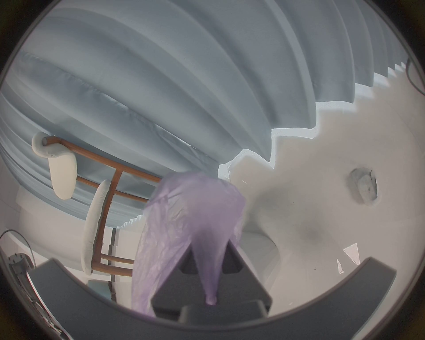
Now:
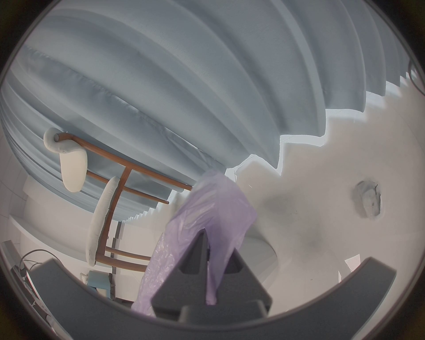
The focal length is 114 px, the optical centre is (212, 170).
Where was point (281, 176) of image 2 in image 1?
[275, 169]
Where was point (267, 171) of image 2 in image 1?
[261, 165]
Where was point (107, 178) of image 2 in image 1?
[98, 183]
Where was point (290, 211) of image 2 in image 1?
[287, 202]
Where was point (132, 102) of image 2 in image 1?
[121, 99]
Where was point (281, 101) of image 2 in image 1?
[271, 94]
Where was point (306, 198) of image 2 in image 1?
[301, 189]
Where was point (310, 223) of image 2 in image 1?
[308, 213]
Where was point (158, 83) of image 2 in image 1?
[148, 79]
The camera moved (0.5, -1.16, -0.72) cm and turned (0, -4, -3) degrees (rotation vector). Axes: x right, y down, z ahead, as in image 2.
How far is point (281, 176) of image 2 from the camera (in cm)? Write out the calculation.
Same point in image 1: (275, 169)
Lens distortion: too large to triangulate
Depth by eye ~ 35.5 cm
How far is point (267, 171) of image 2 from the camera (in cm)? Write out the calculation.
Same point in image 1: (261, 165)
Lens distortion: too large to triangulate
Depth by eye ~ 39.9 cm
